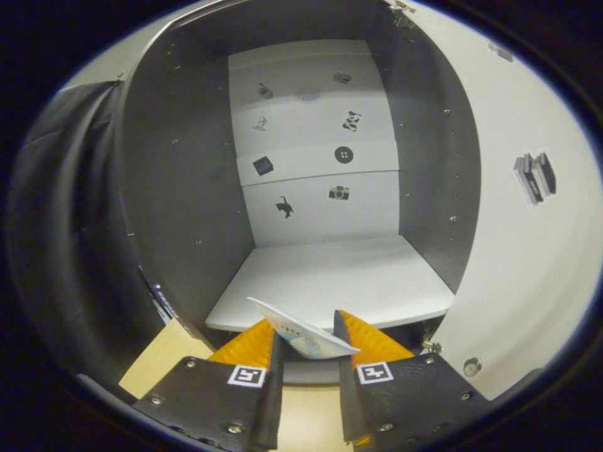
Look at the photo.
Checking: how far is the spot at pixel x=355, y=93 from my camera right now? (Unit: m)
0.349
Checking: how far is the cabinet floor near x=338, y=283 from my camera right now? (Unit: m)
0.297
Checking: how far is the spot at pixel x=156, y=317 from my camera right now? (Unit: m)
0.700
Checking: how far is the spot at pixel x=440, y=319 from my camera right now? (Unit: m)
0.205
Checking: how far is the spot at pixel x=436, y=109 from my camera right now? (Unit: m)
0.183
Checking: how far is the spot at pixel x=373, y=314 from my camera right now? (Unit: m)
0.221
